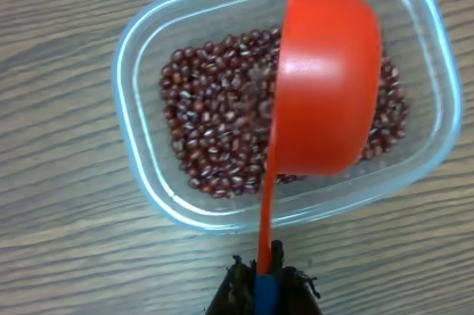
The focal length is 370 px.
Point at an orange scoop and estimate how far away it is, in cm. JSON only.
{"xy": [329, 60], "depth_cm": 9.8}
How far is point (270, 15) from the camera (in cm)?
20.2
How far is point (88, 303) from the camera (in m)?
0.233
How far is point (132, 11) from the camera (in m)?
0.240
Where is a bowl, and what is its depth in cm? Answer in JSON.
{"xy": [236, 3], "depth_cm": 18.0}
